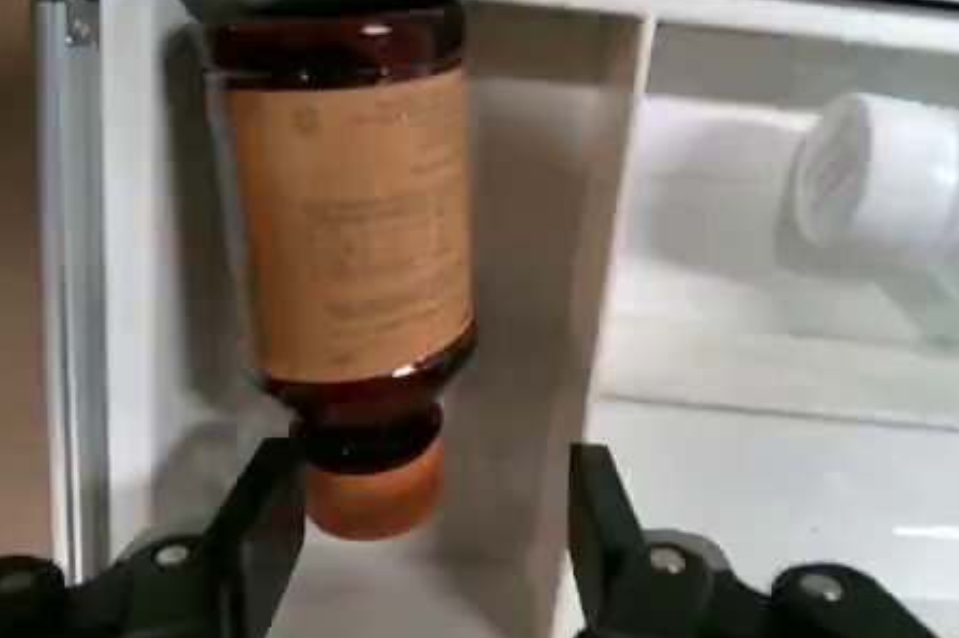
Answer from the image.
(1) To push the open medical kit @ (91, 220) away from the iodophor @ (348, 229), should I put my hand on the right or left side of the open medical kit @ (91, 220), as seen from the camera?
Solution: right
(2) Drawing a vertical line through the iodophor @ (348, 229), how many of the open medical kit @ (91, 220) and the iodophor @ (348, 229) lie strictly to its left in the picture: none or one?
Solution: one
